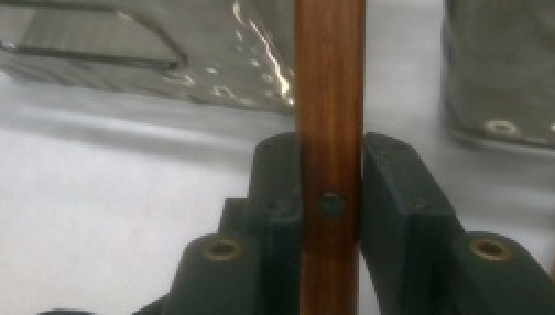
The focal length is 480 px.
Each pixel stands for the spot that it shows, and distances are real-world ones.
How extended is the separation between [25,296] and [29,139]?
0.210 ft

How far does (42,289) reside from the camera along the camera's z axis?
17.6cm

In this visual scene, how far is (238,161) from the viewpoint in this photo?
0.170 meters

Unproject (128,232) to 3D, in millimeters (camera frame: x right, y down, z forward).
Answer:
(-53, 27, 174)

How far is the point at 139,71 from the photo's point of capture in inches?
6.40

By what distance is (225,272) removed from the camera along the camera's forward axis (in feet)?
0.206

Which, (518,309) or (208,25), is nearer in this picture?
(518,309)

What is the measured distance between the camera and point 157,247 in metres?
0.168

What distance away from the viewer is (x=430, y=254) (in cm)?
7.1

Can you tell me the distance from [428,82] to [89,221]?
13.2 cm

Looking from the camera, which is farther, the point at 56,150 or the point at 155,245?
the point at 56,150

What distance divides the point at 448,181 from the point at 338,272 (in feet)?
0.236

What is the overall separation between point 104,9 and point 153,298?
0.308 ft

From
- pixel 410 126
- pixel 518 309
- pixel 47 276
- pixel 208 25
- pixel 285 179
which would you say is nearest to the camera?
pixel 518 309

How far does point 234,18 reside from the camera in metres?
0.113

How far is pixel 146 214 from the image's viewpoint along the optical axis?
17.4cm

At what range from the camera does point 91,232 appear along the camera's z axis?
0.178m

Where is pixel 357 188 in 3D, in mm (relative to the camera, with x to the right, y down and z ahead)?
(15, 6, 90)

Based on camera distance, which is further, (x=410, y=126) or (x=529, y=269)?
(x=410, y=126)

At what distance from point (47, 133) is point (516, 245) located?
0.186 m

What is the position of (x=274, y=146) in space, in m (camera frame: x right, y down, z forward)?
(-0.001, -0.002, 0.092)

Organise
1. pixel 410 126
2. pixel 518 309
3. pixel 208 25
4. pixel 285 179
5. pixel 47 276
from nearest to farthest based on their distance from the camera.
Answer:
1. pixel 518 309
2. pixel 285 179
3. pixel 208 25
4. pixel 410 126
5. pixel 47 276

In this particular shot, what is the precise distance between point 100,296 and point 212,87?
0.082 m
